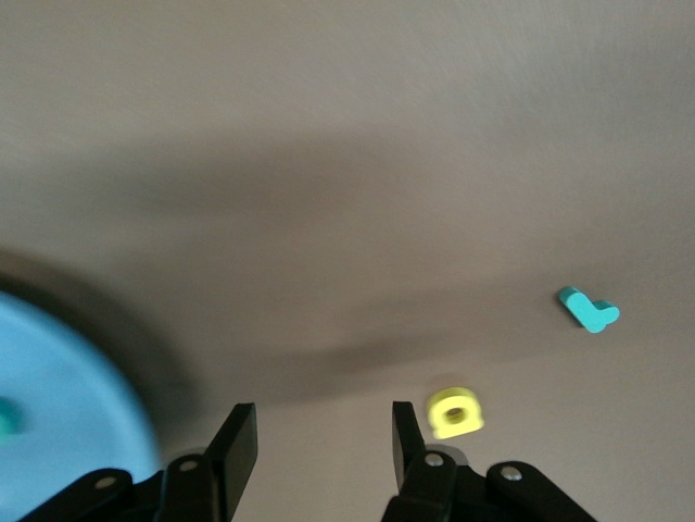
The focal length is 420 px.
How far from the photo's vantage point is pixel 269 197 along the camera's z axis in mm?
180

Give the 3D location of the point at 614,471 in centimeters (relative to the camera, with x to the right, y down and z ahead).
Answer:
(14.9, 11.7, 23.7)

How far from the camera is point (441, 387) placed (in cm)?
21.5

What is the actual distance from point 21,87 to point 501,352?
9.35 inches

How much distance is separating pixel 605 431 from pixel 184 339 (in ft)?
0.74

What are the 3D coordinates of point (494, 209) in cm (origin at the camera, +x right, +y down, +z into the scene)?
(6.3, -2.5, 18.5)

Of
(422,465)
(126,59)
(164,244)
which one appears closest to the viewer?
(422,465)

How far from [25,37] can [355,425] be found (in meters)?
0.22

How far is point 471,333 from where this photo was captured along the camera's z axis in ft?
0.67

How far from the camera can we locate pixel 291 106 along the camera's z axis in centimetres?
16.8

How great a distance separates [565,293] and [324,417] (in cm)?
13.4

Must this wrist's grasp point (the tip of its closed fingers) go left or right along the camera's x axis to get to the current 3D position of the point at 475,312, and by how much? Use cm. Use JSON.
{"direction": "right", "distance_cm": 7.0}

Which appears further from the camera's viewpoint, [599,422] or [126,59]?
[599,422]

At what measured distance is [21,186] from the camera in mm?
176

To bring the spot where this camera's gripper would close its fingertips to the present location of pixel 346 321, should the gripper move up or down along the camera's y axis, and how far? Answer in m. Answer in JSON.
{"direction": "up", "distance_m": 0.036}

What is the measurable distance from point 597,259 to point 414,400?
0.11 metres

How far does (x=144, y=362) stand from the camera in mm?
205

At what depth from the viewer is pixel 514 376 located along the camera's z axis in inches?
8.42

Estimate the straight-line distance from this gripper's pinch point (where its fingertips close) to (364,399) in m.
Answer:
0.06

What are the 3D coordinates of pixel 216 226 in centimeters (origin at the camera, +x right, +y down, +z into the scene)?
(-5.9, -1.7, 18.4)

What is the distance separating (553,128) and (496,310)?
8.4 cm

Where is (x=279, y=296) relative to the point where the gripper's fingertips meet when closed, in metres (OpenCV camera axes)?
(-0.023, -0.048, 0.031)

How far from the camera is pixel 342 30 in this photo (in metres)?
0.16

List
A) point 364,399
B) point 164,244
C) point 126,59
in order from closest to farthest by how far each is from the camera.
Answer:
point 126,59, point 164,244, point 364,399

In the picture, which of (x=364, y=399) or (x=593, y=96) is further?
(x=364, y=399)

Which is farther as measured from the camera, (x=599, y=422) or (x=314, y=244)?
(x=599, y=422)

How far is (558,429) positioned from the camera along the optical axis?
0.741 feet
